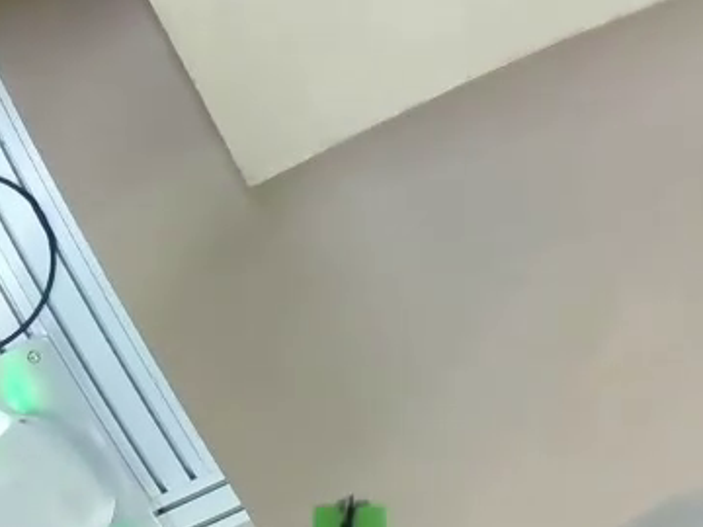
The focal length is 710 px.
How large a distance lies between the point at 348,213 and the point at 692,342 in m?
0.260

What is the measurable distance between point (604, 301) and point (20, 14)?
1.316 feet

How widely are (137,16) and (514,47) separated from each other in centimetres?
21.2

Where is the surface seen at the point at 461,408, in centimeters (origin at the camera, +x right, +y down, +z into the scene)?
(7.1, 9.2, 43.7)

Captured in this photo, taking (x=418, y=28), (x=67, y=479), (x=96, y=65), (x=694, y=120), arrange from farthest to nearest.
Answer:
(x=67, y=479), (x=694, y=120), (x=96, y=65), (x=418, y=28)

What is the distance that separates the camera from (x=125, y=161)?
0.382 metres

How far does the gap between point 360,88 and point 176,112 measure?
14.5 centimetres

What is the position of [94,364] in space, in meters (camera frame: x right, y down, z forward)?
(-0.213, 0.081, 0.549)

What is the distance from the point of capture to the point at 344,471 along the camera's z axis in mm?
435

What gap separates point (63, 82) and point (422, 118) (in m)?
0.208

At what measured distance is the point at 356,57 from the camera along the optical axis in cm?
27.8

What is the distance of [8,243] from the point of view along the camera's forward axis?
1.714 feet

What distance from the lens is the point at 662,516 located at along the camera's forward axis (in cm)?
157.4

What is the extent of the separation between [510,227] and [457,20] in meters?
0.169

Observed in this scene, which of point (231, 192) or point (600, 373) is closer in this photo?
point (231, 192)

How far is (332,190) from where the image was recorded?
40.1cm

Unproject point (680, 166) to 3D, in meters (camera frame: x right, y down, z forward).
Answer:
(0.217, -0.069, 0.426)

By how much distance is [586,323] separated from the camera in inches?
17.23

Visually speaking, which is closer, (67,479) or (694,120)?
(694,120)

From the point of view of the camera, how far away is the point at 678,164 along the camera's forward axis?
42.6cm

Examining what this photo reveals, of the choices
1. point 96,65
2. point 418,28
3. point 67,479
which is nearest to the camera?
point 418,28

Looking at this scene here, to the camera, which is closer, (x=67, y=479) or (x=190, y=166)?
(x=190, y=166)

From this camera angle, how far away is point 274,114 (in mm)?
279
